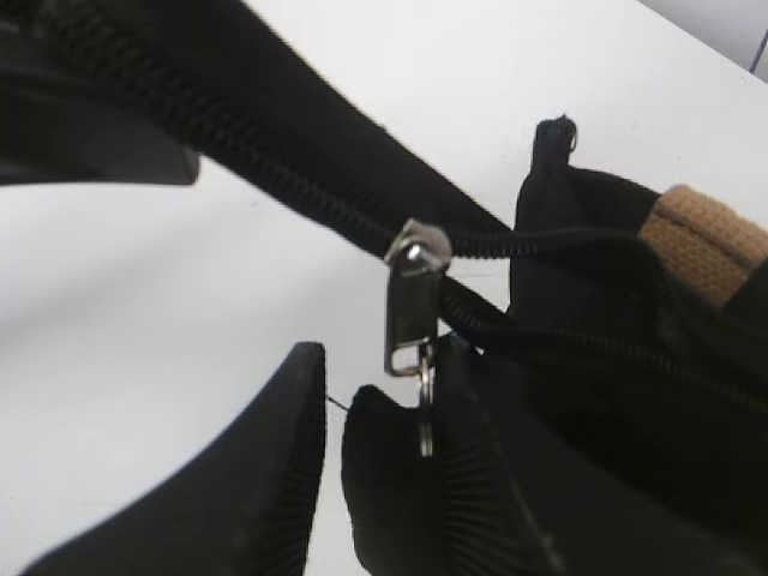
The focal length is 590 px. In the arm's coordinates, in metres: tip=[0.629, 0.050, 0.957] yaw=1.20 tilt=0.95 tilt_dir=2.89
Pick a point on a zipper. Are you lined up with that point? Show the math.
Zipper: at (414, 301)
Spot straight below the gripper: (431, 496)
Error right in the image: about 0.009 m (measured parallel to the ground, though from here the point appears left of the landing spot)
Error up in the image: about 0.011 m
Image right, in the arm's axes = (cos(yaw), sin(yaw)) = (cos(1.20), sin(1.20)) = (0.362, 0.932)
Image up, in the arm's axes = (-sin(yaw), cos(yaw)) = (-0.932, 0.362)
Move = error right * image right + error up * image up = 0.009 * (0.362, 0.932) + 0.011 * (-0.932, 0.362) = (-0.007, 0.012) m
Target = tip + move = (0.629, 0.050) + (-0.007, 0.012) = (0.622, 0.062) m
Length of the move = sqrt((-0.007)^2 + 0.012^2) = 0.014 m
Lined up (within 0.02 m)? 0.014 < 0.02, so yes
